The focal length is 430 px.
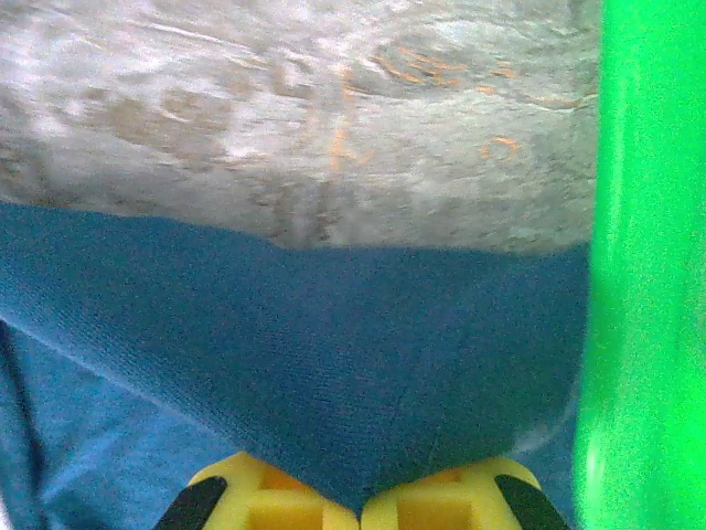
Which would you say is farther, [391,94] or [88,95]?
[88,95]

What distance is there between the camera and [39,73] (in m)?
0.285

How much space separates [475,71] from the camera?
0.174 meters

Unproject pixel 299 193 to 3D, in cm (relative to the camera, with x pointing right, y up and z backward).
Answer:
(-2.8, 3.7, -22.2)

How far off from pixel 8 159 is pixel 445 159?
0.330m

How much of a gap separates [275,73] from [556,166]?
0.453ft

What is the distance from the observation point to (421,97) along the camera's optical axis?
0.608ft

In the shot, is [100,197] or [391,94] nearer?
[391,94]

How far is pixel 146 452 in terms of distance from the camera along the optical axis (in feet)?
1.065

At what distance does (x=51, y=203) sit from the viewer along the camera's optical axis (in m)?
0.311

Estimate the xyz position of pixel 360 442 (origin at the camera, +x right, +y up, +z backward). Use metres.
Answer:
(0.001, -0.030, -0.073)

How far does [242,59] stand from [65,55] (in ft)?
0.457

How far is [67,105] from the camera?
28.0 centimetres

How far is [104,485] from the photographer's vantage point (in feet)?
1.173

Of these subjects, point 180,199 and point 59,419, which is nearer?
point 180,199

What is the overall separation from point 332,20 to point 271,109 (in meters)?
0.051

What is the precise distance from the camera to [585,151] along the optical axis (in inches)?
6.46
